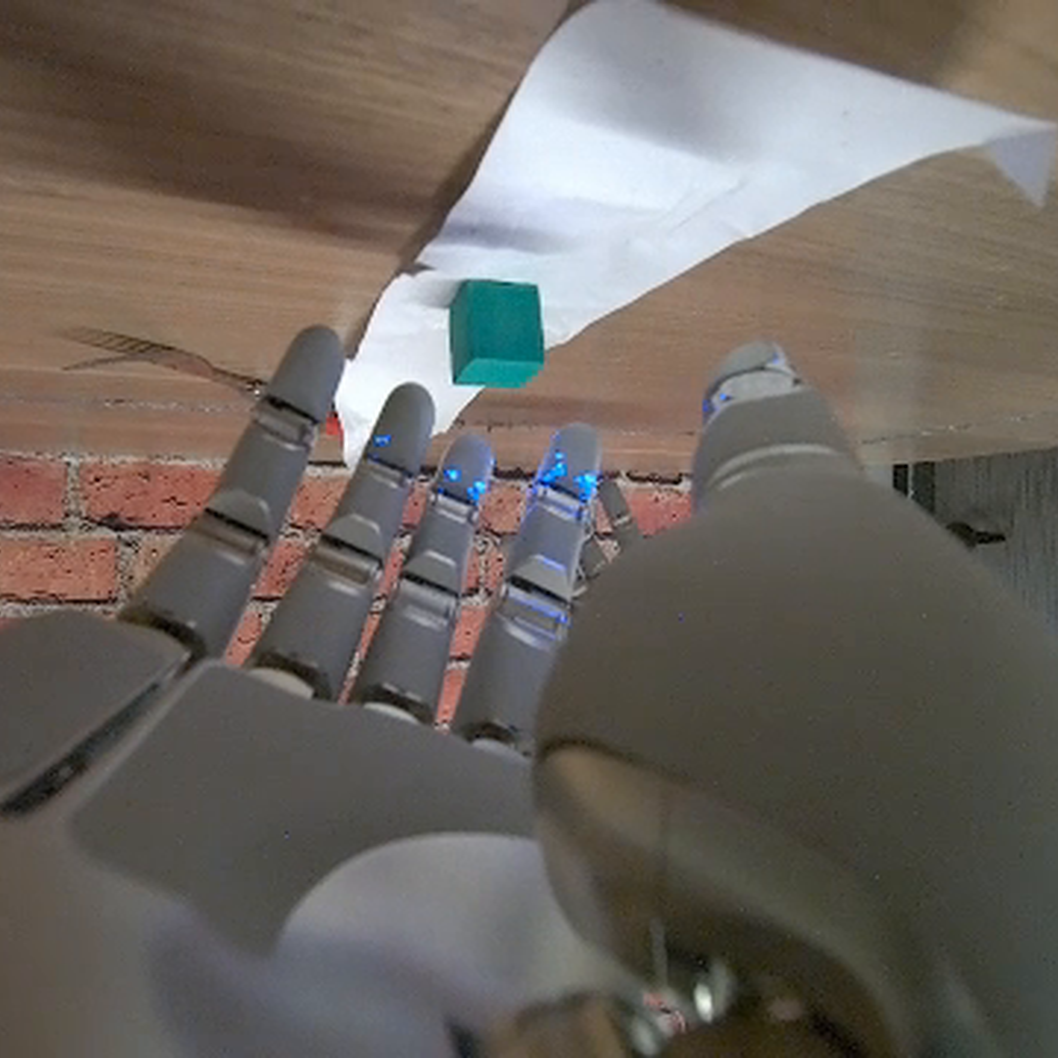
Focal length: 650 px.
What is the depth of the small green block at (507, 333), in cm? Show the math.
Actual size ≈ 3.1 cm
Edge pixels: (451, 333), (542, 333)
Size in the image = 542 - 451 = 91 px
Distance = focal length · actual size / size in the image = 650 · 3.1 / 91 = 22.1 cm
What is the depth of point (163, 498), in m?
0.658
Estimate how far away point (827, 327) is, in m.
0.269
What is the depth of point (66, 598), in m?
0.631
